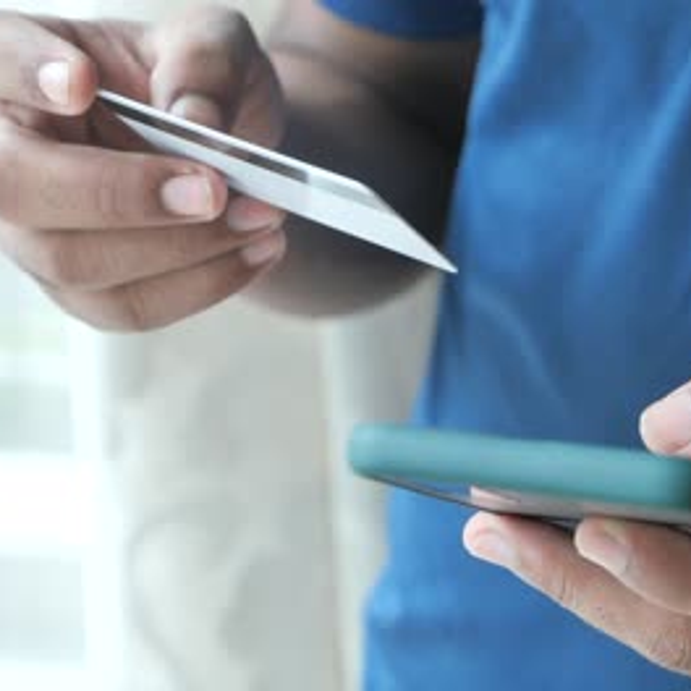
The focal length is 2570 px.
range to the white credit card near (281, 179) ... 0.559 meters
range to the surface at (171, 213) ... 0.598 meters
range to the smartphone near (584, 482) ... 0.453 meters
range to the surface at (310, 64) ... 0.759 meters
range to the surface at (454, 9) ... 0.741 meters
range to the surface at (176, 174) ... 0.596 meters
